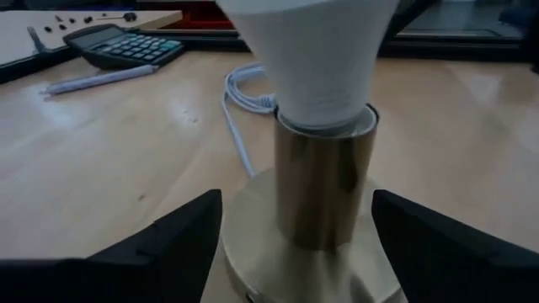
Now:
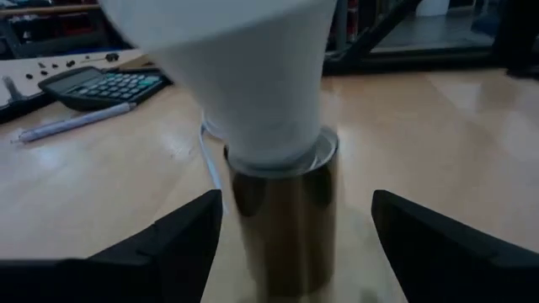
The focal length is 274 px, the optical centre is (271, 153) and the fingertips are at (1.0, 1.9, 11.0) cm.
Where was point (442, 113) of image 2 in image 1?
[460, 102]
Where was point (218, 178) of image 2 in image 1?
[244, 146]
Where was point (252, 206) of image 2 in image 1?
[294, 156]
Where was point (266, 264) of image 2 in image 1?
[295, 221]
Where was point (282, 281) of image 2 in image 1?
[305, 240]
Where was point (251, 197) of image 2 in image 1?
[295, 149]
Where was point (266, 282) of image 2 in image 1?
[291, 241]
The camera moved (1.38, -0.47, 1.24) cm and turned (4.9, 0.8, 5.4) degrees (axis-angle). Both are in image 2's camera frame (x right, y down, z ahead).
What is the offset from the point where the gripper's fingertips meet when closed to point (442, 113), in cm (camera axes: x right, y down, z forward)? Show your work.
In image 1: (460, 102)
Lens distortion: small
Corrected for the turn = (460, 102) rotated by (-4.9, -0.8, -5.4) degrees = (447, 109)
Parallax in x = 447 − 442 = 5 px, too small to triangulate
Depth by eye ≈ 28.1 cm
Right of the camera ≈ 17.8 cm
Down from the camera ≈ -4.2 cm
From the fingertips = (right, down, depth) − fingertips = (17.8, -4.2, 28.1) − (1.0, 1.9, 11.0) = (16.8, -6.1, 17.1) cm
Would closing now pinch that exact spot? no
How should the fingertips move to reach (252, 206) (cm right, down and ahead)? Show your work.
In image 1: (294, 156)
Lens distortion: small
Corrected for the turn = (294, 156) rotated by (-4.9, -0.8, -5.4) degrees = (292, 177)
Parallax in x = 292 − 252 = 40 px
Pixels from centre = 292 − 271 = 21 px
Depth = (focal length × move right − pixels from centre × move ahead) ÷ parallax = (274 × 1.38 − 21 × 1.24) ÷ 40 = (378.12 − 26.04) ÷ 40 = 352.08 ÷ 40 = 8.8 cm
Right of the camera = (x − centre x) × depth ÷ focal length = (252 − 271) × 8.8 ÷ 274 = -0.6 cm
Down from the camera = (y − centre y) × depth ÷ focal length = (206 − 153) × 8.8 ÷ 274 = 1.7 cm
From the fingertips = (right, down, depth) − fingertips = (-0.6, 1.7, 8.8) − (1.0, 1.9, 11.0) = (-1.6, -0.2, -2.2) cm
Would closing now pinch that exact spot? yes
